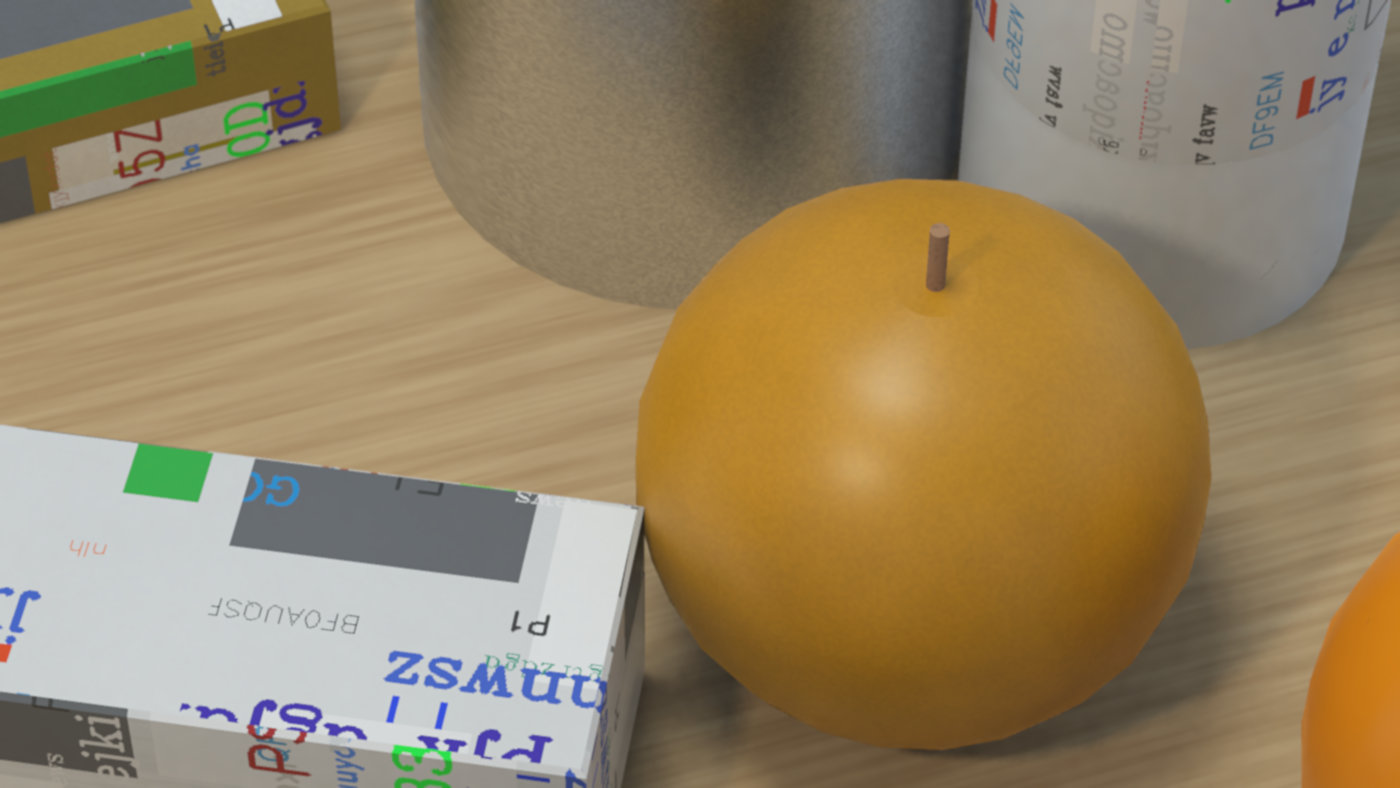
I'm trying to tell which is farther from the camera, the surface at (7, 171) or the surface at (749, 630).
the surface at (7, 171)
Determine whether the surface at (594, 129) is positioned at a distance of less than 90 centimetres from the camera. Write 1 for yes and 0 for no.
1
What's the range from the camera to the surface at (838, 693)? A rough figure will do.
around 51 centimetres
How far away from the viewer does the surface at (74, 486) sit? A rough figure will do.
around 52 centimetres
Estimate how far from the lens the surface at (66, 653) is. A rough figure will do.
around 51 centimetres
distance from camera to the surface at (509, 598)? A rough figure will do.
around 51 centimetres
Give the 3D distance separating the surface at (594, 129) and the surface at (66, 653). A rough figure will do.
around 12 centimetres
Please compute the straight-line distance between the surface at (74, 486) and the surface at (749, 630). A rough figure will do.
around 9 centimetres
